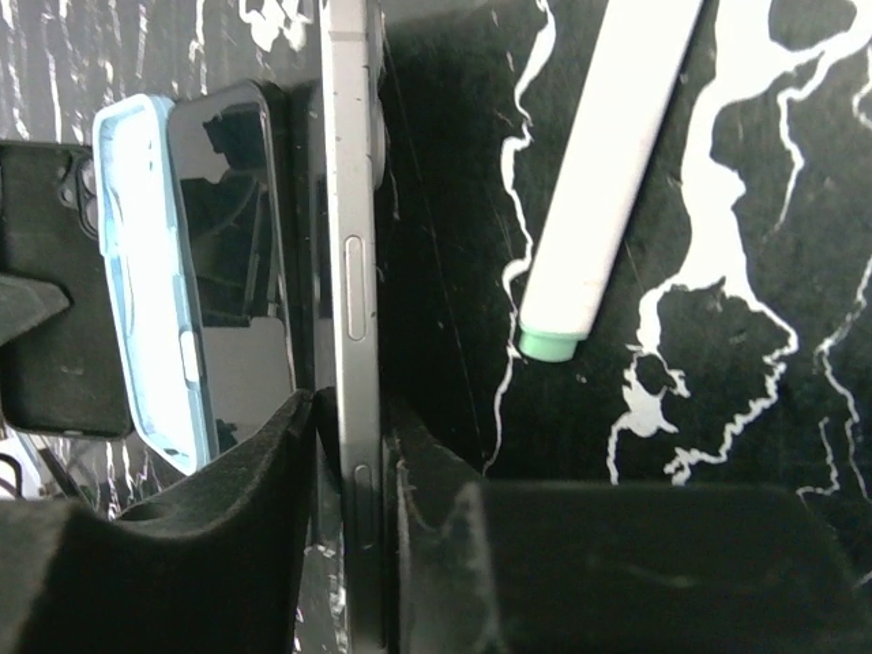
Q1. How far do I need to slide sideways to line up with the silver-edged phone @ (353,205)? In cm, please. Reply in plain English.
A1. The off-center distance of the silver-edged phone @ (353,205) from the gripper centerline is 0.4 cm to the right.

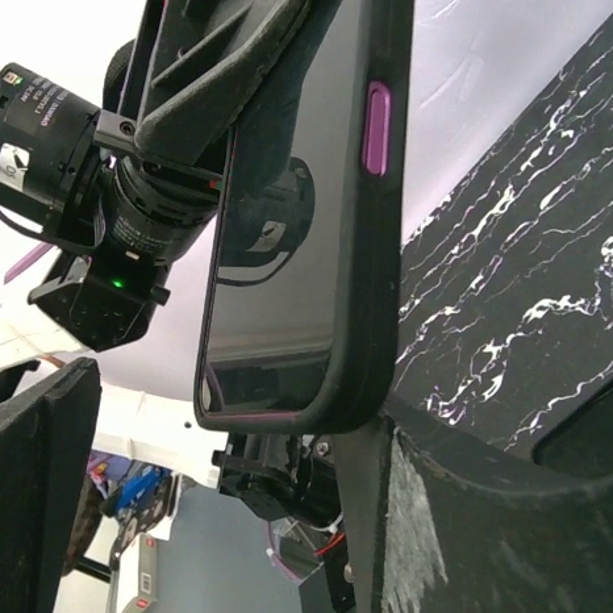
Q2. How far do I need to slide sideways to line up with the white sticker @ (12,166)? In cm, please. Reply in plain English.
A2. The off-center distance of the white sticker @ (12,166) from the gripper centerline is 10.1 cm to the left.

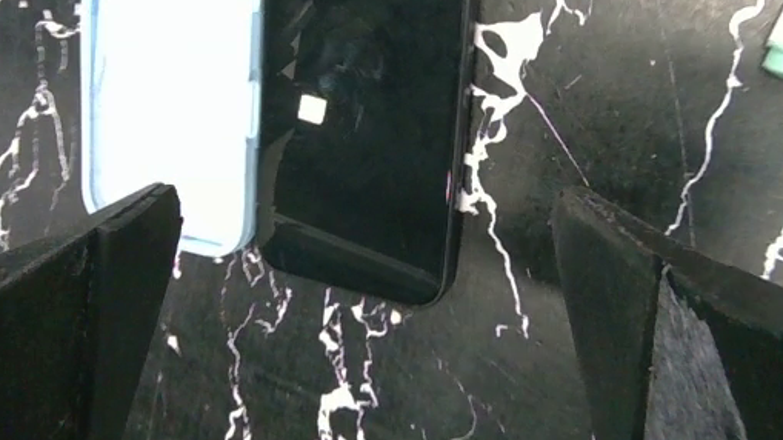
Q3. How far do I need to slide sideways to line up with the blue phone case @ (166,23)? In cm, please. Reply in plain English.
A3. The off-center distance of the blue phone case @ (166,23) from the gripper centerline is 7.5 cm to the left.

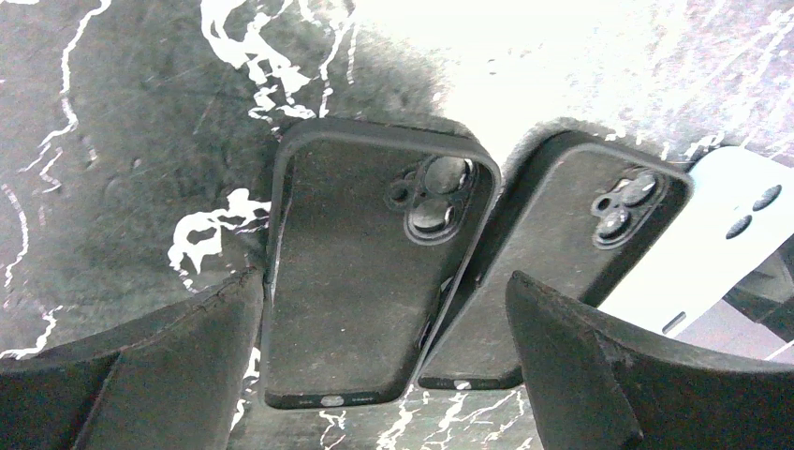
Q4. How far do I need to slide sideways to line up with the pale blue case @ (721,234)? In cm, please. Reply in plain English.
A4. The off-center distance of the pale blue case @ (721,234) from the gripper centerline is 16.8 cm to the right.

